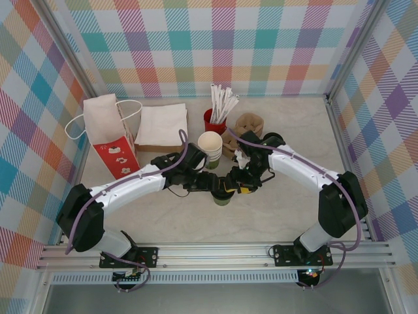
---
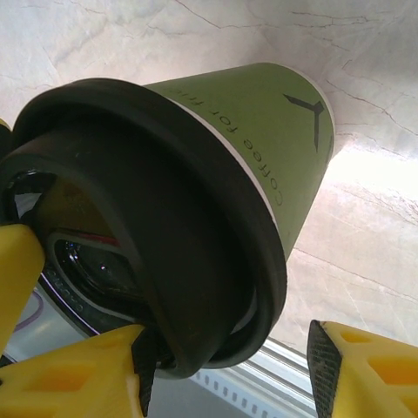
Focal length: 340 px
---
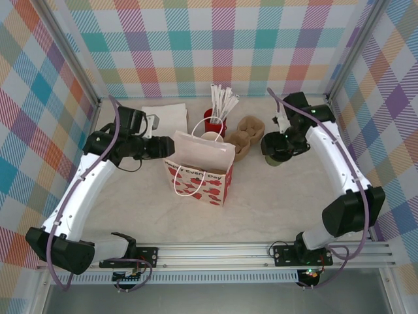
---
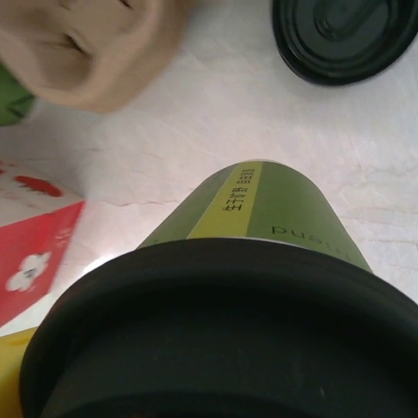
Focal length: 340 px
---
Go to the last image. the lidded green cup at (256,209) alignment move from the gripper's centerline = Right 0.6 centimetres, up 3.5 centimetres.
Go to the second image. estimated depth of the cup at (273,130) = 9.4 centimetres.
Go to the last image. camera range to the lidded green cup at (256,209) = 8.6 centimetres.
